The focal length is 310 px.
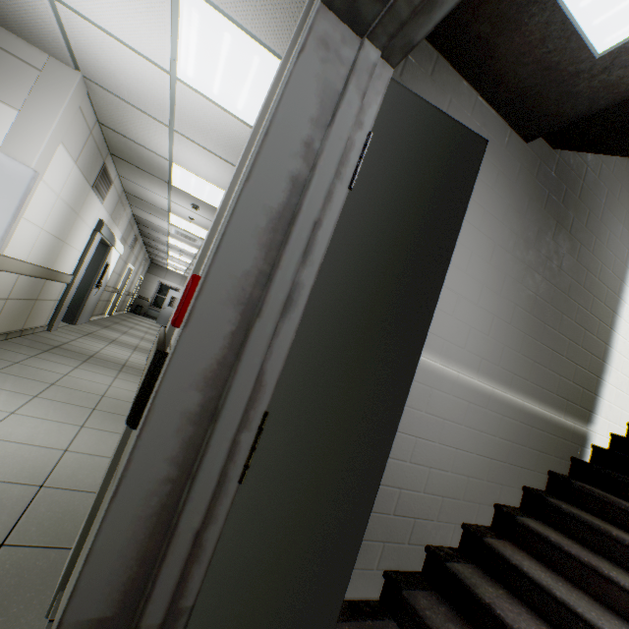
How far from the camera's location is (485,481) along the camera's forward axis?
235 cm

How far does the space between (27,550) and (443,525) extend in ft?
7.74

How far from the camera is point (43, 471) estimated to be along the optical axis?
6.57 ft

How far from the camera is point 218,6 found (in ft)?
7.11

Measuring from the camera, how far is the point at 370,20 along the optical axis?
2.57 feet

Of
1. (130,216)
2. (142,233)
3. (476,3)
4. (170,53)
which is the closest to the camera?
(476,3)

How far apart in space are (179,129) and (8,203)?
194cm

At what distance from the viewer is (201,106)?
3270 millimetres

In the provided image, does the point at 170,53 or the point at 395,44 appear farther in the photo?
the point at 170,53

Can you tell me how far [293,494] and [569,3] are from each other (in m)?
2.48

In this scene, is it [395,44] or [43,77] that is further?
[43,77]

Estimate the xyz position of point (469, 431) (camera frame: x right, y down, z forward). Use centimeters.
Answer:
(111, 84, 226)

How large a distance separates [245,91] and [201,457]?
3210mm

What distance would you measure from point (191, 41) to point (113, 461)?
121 inches

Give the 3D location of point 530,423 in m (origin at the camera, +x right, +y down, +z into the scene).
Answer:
(1.76, 0.88, 2.56)

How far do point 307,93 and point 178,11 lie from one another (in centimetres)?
250

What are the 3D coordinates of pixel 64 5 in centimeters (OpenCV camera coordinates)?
(-210, -260, 264)

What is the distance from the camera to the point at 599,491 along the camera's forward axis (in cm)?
238

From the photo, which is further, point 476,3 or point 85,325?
point 85,325

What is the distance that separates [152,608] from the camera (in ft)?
2.10

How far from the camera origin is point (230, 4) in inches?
83.7

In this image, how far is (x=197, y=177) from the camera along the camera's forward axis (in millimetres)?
5004

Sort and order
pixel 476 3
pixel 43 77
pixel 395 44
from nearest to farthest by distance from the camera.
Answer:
pixel 395 44 → pixel 476 3 → pixel 43 77
